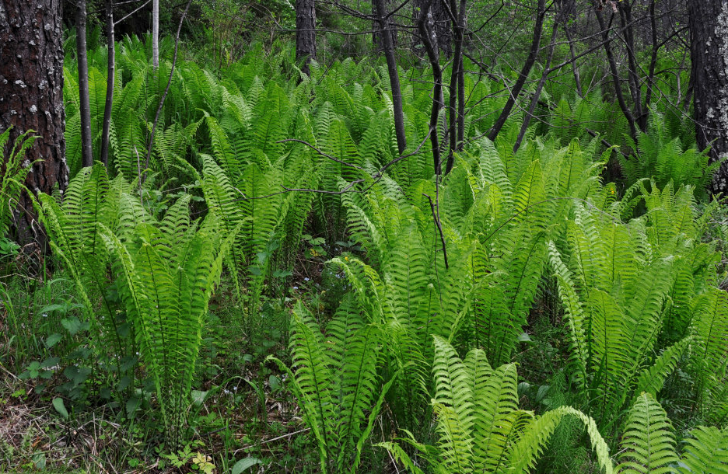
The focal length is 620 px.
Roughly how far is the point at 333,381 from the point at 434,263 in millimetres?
696

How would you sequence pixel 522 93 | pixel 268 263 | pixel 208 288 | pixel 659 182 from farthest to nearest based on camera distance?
pixel 522 93 > pixel 659 182 > pixel 268 263 > pixel 208 288

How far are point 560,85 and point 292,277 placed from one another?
488 centimetres

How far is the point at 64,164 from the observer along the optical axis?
3.04 metres

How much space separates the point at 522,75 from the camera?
3.95 m

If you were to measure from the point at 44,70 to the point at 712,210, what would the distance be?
432 centimetres

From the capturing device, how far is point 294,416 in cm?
229

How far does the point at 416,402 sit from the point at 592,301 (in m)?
0.76

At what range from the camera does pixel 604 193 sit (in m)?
3.76

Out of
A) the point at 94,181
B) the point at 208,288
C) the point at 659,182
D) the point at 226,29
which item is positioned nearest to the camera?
the point at 208,288

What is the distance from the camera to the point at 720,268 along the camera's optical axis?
369 centimetres

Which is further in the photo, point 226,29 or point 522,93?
point 226,29

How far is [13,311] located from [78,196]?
0.51 metres

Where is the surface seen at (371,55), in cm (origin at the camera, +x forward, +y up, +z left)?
(895, 260, -10)

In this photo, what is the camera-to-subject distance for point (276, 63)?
6.51 metres

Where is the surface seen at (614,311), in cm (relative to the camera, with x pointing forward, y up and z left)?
(229, -28, -92)

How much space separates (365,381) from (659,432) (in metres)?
0.90

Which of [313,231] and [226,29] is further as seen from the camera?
[226,29]

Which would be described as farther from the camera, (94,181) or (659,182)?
(659,182)

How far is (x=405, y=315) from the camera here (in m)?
2.36

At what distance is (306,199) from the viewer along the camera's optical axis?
10.4 feet

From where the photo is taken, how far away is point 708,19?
486 centimetres

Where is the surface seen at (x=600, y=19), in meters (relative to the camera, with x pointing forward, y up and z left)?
(5.15, 1.77, -1.91)
